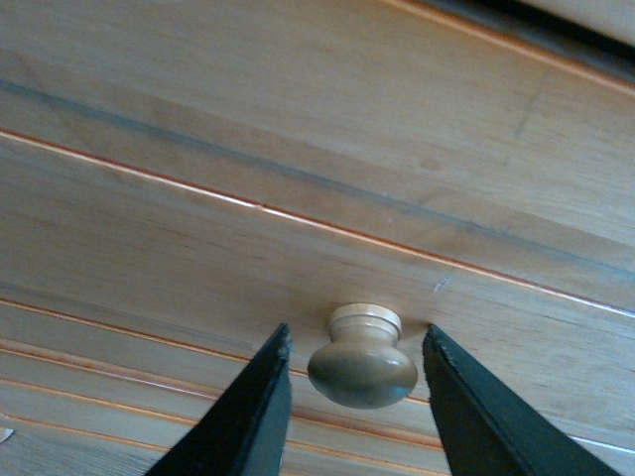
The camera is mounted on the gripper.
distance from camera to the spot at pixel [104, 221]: 82 mm
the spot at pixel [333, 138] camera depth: 62 mm
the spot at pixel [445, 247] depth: 76 mm
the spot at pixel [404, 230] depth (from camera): 74 mm
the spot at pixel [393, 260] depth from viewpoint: 80 mm
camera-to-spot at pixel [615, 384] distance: 107 mm
